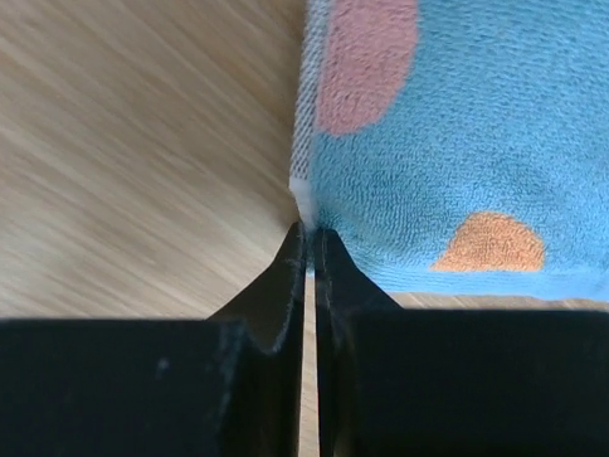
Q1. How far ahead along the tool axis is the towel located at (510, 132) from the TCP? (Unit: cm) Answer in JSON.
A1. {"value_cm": 1.4}

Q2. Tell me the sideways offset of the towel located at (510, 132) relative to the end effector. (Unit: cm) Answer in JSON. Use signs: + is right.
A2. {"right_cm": 5.5}

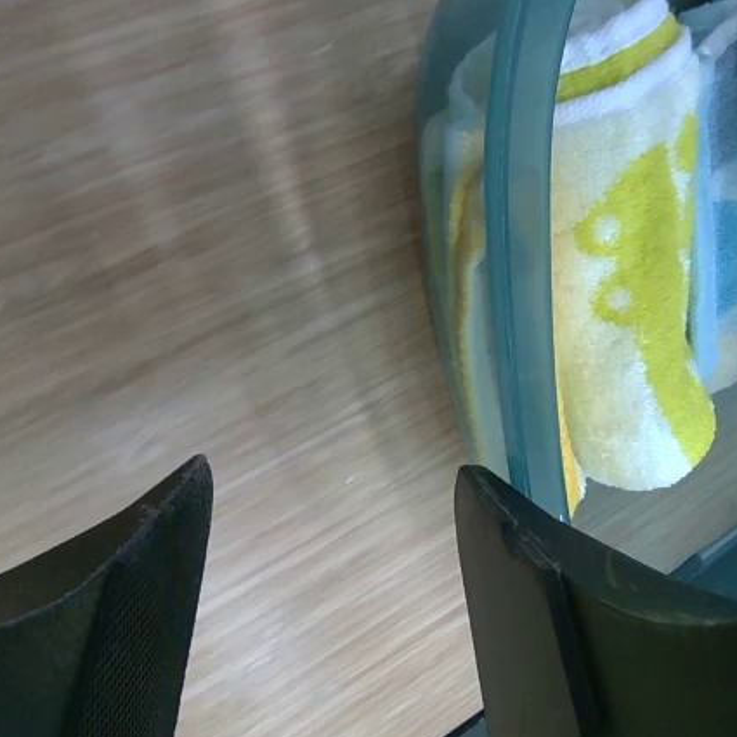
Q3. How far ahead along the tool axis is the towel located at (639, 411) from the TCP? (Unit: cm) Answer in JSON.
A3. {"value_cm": 2.4}

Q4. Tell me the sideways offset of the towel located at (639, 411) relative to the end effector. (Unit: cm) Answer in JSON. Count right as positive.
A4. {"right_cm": 7.6}

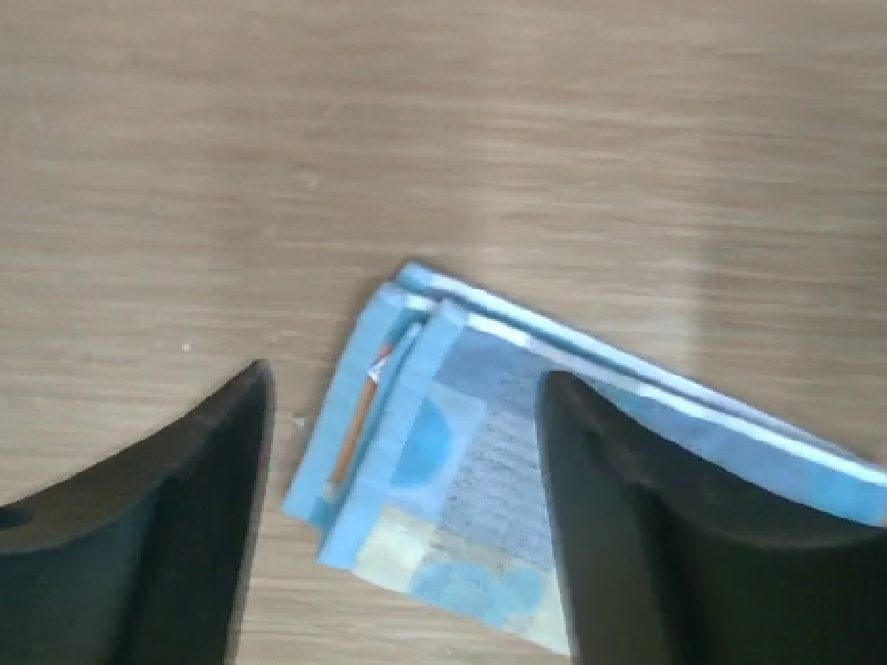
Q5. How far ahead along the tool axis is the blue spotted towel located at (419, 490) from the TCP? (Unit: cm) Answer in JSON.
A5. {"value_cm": 6.7}

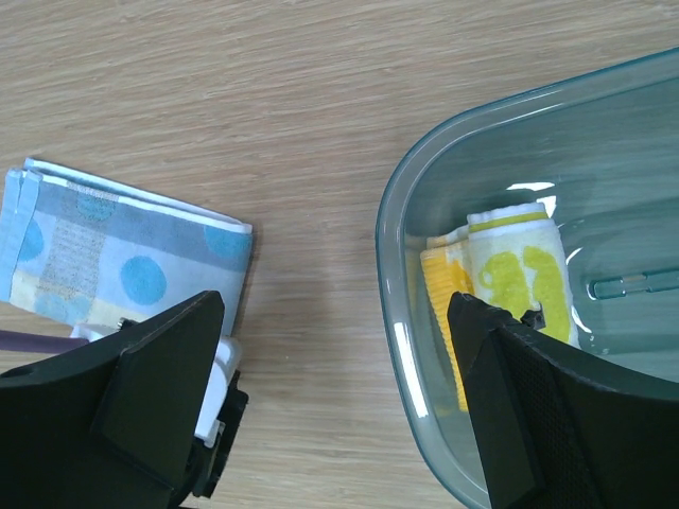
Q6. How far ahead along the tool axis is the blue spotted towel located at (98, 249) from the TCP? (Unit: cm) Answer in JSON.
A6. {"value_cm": 15.9}

